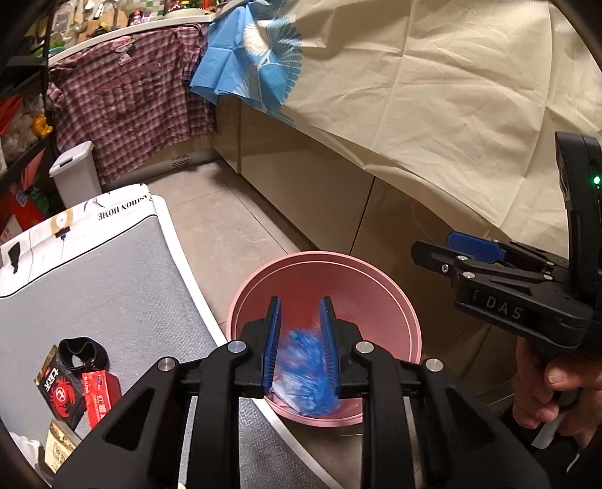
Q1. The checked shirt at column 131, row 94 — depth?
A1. 24.9 in.

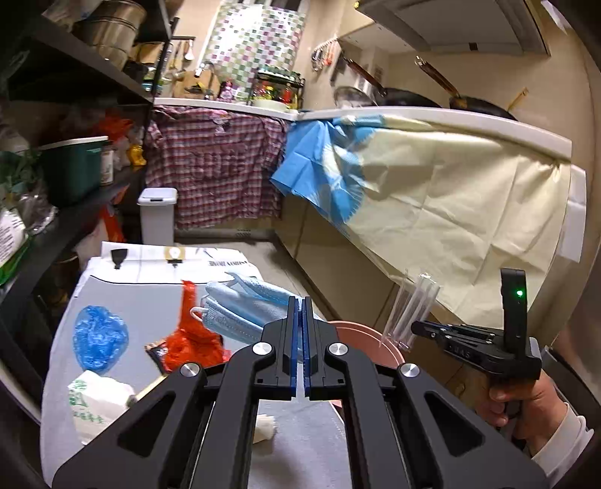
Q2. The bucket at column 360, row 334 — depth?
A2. 21.2 in.

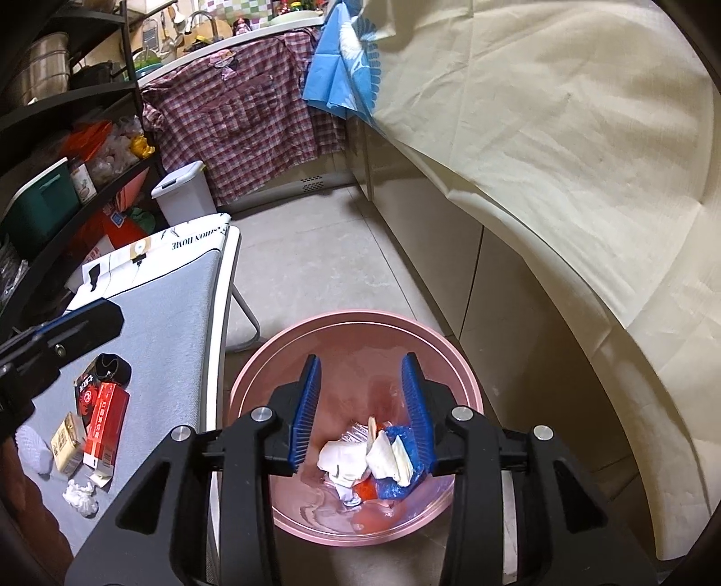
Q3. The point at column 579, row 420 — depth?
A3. 7.1 in.

